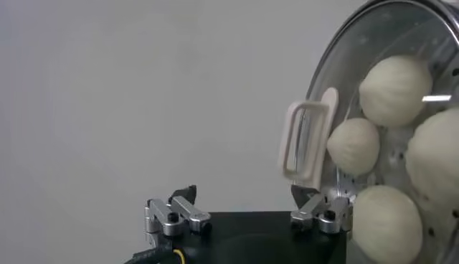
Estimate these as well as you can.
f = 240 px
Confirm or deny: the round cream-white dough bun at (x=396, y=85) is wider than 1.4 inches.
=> Yes
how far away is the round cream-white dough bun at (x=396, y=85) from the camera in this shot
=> About 9.5 inches
